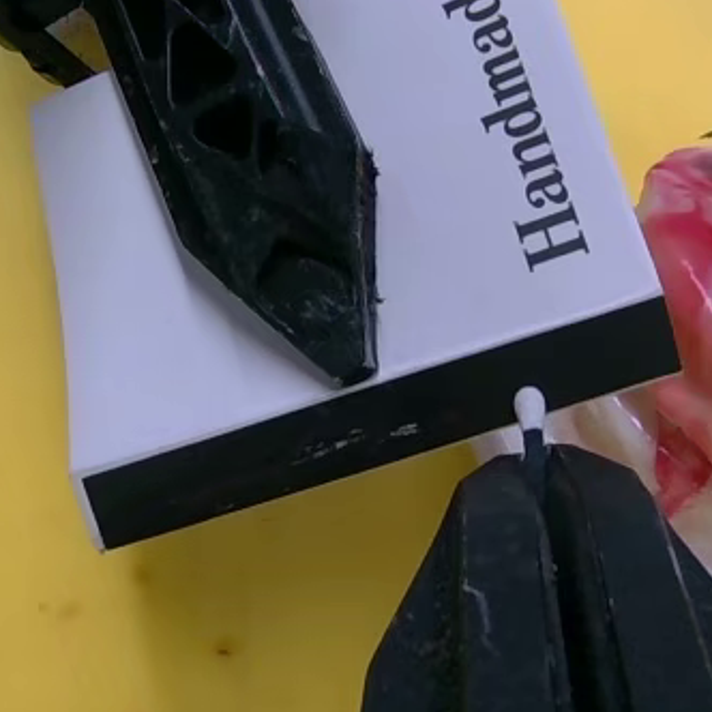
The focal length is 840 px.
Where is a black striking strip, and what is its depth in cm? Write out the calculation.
Location: (374, 425)
Edges: (94, 514), (669, 333)
Apparent span = sqrt((669 - 94)^2 + (514 - 333)^2) = 603 px
Real span: about 7.8 cm
Depth = focal length * real span / apparent span = 840 * 7.8 / 603 = 10.9 cm
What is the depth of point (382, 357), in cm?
10.6
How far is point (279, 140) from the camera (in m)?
0.105
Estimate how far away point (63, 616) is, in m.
0.150
